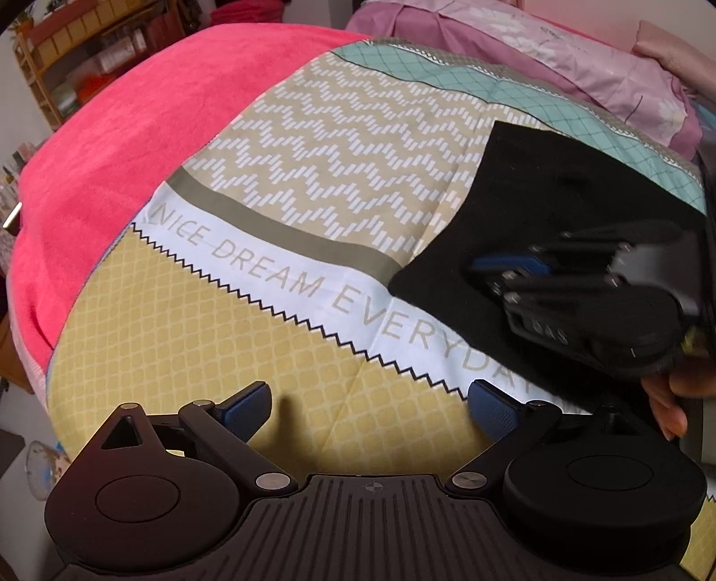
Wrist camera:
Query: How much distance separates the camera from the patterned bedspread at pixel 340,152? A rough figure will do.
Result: The depth is 29 cm.
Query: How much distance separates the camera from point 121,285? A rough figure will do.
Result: The depth is 21 cm.
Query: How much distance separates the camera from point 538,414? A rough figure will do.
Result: The depth is 9 cm.
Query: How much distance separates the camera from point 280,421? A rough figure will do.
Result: The depth is 17 cm.
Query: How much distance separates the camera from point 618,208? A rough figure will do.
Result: The depth is 26 cm.
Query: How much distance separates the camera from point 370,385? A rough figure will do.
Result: The depth is 18 cm.
